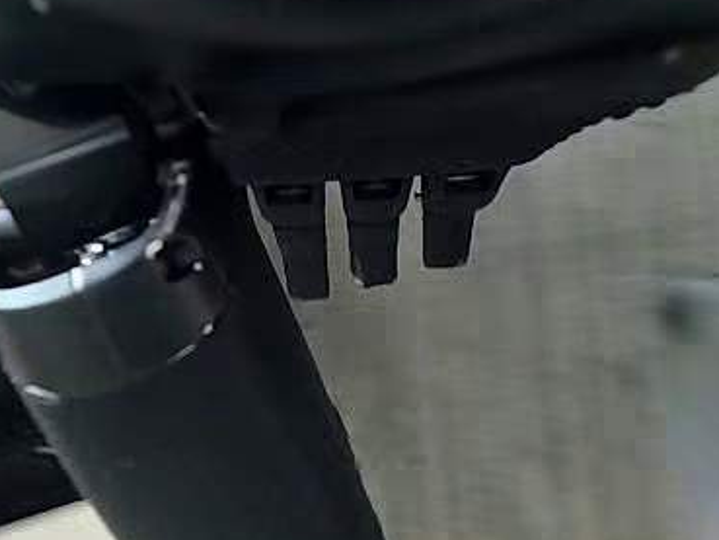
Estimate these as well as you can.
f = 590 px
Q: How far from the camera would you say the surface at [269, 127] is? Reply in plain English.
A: The camera is 6.7 cm from the surface at [269, 127].
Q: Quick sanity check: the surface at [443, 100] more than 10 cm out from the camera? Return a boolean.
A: False
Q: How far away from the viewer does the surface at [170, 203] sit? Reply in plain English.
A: 6.5 cm.
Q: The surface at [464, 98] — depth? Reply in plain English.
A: The depth is 6.6 cm.
